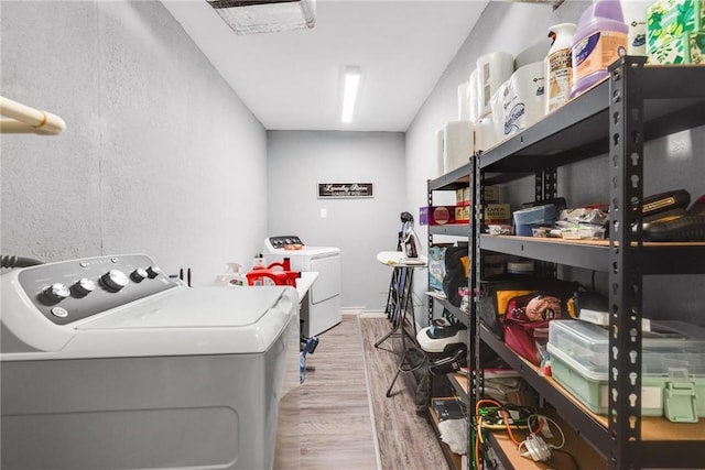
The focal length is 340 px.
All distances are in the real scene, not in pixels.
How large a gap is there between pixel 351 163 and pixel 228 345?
162 inches

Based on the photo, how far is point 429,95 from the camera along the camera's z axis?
3.31 metres

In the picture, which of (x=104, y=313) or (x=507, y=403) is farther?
(x=507, y=403)

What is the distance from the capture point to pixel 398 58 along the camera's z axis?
2.61 meters

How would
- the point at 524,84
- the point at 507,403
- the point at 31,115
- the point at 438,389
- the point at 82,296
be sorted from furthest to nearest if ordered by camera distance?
the point at 438,389 > the point at 507,403 > the point at 524,84 > the point at 82,296 > the point at 31,115

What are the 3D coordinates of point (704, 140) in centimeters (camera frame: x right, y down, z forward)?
(87, -23, 83)

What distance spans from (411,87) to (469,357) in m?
2.56

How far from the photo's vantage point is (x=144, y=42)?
5.81 feet

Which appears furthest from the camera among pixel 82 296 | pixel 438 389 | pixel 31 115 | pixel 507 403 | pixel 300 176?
pixel 300 176

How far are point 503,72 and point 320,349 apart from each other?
2847 mm

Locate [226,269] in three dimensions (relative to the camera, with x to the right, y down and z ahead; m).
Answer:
(-1.11, 0.30, 2.98)

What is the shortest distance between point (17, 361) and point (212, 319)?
0.35 metres

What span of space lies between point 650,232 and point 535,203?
2.46 ft

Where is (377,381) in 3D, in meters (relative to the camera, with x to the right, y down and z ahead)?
(0.20, 1.18, 2.72)

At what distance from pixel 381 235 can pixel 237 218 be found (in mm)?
2049

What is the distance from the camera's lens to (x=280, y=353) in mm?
844

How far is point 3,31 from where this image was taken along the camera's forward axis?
103 cm

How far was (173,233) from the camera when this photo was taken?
206cm

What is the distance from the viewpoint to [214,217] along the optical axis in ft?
8.97

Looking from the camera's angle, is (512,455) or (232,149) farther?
(232,149)

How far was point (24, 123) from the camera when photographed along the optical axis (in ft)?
2.05

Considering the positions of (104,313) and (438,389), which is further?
(438,389)

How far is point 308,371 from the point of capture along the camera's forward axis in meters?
2.91
